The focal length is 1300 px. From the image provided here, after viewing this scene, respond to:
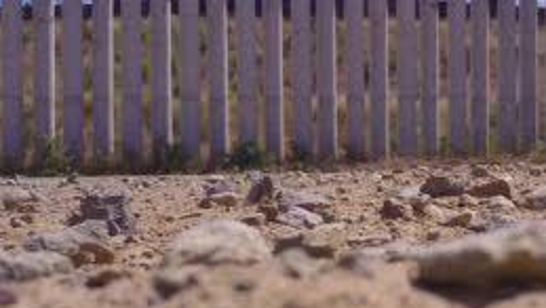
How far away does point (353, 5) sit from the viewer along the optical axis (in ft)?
43.4

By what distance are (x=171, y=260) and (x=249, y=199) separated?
3.55 m

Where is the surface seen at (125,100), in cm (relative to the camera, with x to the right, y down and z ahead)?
(-144, -52, 1297)

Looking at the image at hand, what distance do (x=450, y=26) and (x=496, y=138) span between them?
49.8 inches

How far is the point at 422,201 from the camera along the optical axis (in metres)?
6.27

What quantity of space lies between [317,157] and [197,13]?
186 centimetres

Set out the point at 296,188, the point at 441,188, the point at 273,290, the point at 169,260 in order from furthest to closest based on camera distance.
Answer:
the point at 296,188 > the point at 441,188 > the point at 169,260 > the point at 273,290

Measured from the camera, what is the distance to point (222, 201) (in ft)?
23.1

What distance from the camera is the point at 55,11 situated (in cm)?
1392

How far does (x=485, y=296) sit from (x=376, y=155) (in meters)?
10.4

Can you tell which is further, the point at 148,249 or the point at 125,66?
the point at 125,66

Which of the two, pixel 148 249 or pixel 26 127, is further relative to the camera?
pixel 26 127

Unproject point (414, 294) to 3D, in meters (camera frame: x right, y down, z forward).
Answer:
(0.32, 0.32, 2.97)

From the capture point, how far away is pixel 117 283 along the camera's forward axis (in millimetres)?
3420

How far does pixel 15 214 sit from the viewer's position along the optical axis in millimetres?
7334

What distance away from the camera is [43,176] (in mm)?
12271

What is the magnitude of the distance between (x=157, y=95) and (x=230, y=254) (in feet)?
31.0

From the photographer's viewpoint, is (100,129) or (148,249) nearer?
(148,249)

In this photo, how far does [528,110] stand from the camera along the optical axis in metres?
13.6

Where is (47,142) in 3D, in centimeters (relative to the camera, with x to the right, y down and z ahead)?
(-213, -11, 1264)

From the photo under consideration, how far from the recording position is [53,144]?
12.6 meters

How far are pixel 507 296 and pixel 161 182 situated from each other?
7603 millimetres

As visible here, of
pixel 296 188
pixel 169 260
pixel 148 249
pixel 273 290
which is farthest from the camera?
pixel 296 188
